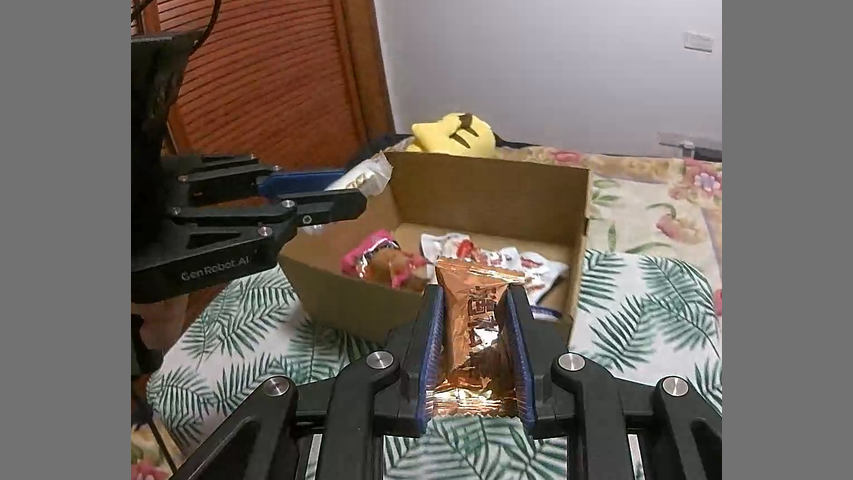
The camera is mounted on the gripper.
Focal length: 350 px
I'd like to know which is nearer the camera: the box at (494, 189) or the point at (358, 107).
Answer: the box at (494, 189)
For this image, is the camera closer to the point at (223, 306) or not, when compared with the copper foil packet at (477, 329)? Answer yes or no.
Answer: no
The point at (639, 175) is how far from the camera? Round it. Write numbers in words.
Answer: one hundred three centimetres
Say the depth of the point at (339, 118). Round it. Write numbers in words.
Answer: one hundred nineteen centimetres
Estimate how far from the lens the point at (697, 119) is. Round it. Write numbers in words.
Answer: one hundred forty-three centimetres
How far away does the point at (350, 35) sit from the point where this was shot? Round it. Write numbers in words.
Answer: one hundred ten centimetres
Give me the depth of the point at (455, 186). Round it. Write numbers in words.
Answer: forty-eight centimetres
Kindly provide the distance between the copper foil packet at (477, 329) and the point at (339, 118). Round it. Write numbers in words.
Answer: one hundred twenty-three centimetres
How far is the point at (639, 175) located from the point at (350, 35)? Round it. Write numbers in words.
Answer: one hundred nineteen centimetres
